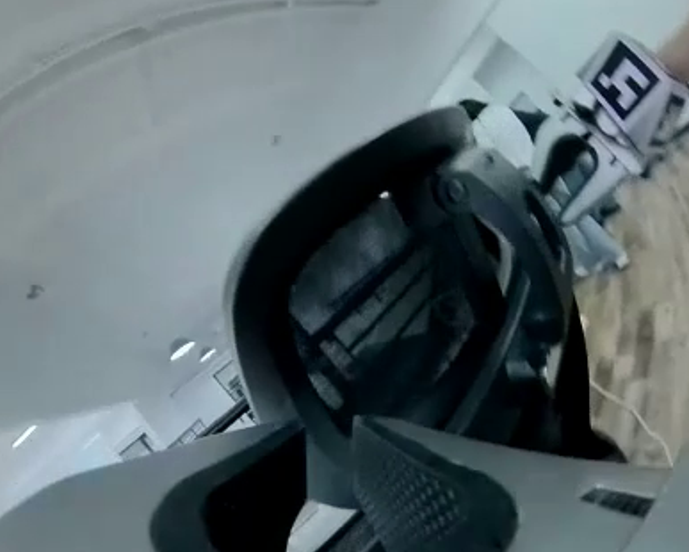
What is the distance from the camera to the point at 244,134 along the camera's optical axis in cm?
309.6

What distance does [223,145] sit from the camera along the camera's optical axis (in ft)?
9.769

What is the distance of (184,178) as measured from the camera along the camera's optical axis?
289.0 centimetres

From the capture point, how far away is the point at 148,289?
3564mm

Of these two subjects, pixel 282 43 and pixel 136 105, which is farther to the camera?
pixel 282 43

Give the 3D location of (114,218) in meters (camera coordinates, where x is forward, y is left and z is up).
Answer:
(2.447, 2.609, 0.686)

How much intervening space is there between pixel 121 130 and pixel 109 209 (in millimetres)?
916

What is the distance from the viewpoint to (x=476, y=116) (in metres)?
1.596

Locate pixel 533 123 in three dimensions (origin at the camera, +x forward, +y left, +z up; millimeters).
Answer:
(1526, -1317, 1063)

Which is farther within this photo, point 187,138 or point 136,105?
point 187,138

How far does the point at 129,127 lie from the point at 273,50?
176.5 cm

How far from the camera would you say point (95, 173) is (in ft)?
6.379

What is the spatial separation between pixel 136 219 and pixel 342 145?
320.8 centimetres

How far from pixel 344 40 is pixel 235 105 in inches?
69.19

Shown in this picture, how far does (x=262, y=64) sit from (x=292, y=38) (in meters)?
0.487

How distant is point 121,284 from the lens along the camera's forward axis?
121.57 inches

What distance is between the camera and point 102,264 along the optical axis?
104.53 inches

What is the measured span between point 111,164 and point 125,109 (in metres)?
0.588

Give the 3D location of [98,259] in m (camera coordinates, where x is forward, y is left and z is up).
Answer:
(2.568, 3.005, 0.233)

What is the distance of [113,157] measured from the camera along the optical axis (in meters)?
2.002
